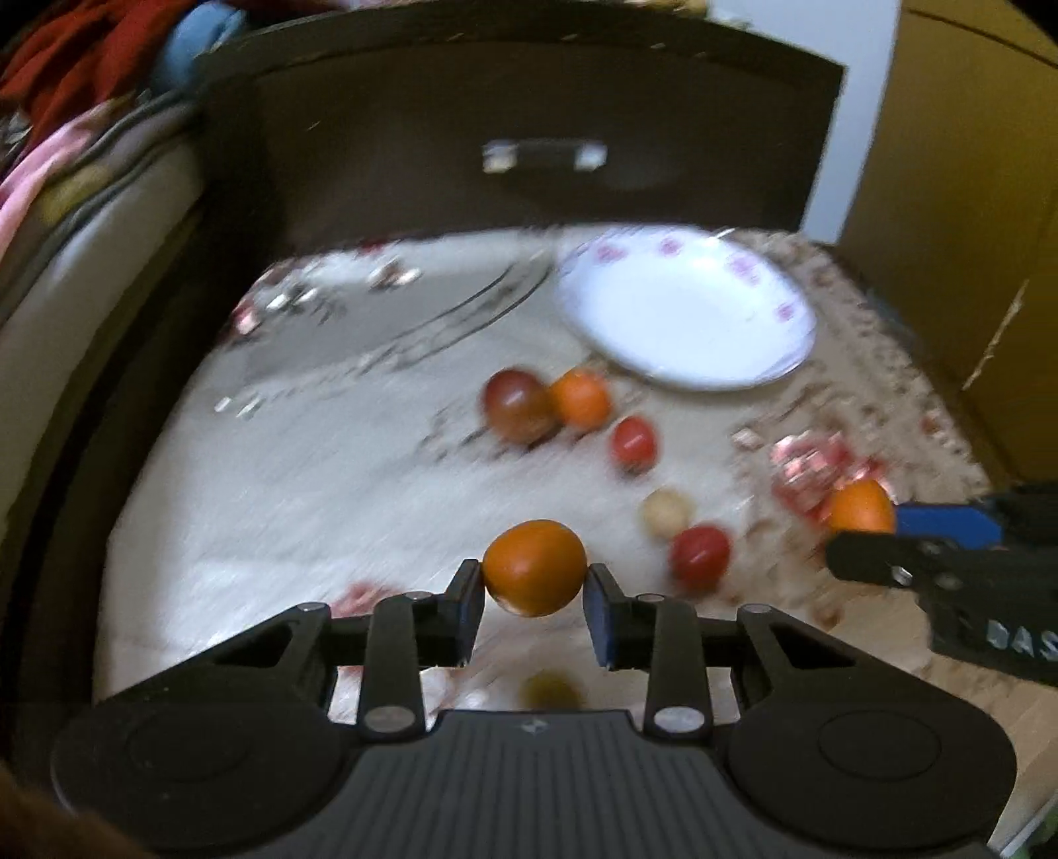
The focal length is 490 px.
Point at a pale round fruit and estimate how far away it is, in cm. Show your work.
Location: (666, 511)
Edge pixels: (652, 492), (681, 532)
Apparent size = sqrt((681 - 652)^2 + (532 - 492)^2) = 49 px
Actual size: about 2.4 cm
Depth = focal length * actual size / apparent size = 490 * 2.4 / 49 = 24.0 cm
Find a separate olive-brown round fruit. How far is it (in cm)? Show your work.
Location: (520, 410)
Edge pixels: (505, 369), (531, 443)
Apparent size = sqrt((531 - 505)^2 + (443 - 369)^2) = 78 px
Actual size: about 4.2 cm
Depth = focal length * actual size / apparent size = 490 * 4.2 / 78 = 26.4 cm
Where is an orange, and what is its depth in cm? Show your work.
Location: (534, 567)
Edge pixels: (514, 526), (556, 610)
Apparent size = sqrt((556 - 514)^2 + (610 - 526)^2) = 94 px
Actual size: about 2.8 cm
Depth = focal length * actual size / apparent size = 490 * 2.8 / 94 = 14.6 cm
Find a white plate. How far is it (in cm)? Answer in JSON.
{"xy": [681, 305], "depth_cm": 34.4}
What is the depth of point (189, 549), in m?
0.21
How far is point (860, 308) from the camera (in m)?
0.37
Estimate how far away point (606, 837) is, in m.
0.04
